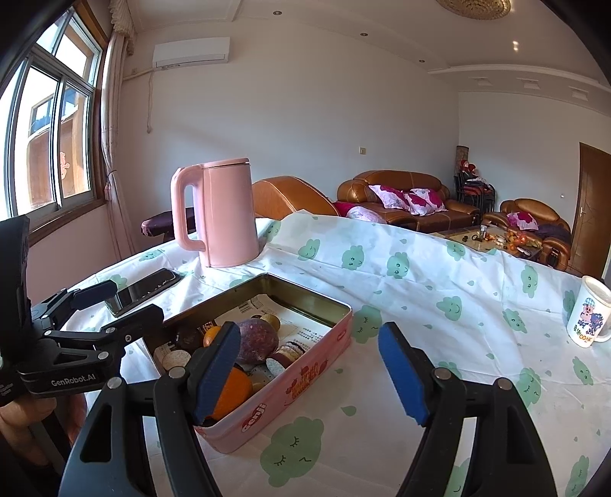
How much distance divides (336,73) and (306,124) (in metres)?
0.870

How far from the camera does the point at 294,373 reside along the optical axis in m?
0.181

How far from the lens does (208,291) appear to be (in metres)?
0.365

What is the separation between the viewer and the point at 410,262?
41.5 centimetres

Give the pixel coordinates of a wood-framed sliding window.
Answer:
(50, 141)

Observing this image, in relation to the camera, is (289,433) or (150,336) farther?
(150,336)

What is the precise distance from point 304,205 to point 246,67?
6.298ft

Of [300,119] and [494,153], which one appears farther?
[494,153]

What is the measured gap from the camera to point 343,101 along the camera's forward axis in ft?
7.826

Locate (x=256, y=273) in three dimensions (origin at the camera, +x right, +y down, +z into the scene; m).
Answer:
(-0.095, 0.018, 0.420)

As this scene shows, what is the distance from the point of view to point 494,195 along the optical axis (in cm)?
307.6

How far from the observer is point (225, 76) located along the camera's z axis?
68.60 inches

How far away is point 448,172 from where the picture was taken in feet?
11.701

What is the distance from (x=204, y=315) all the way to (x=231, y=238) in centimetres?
21.5

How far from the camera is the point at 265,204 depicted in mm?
1522

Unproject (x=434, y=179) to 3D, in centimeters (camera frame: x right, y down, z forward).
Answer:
(198.6, -131.2, 313.6)

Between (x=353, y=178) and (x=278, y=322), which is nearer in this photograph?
(x=278, y=322)

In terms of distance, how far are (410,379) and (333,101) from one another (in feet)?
9.943
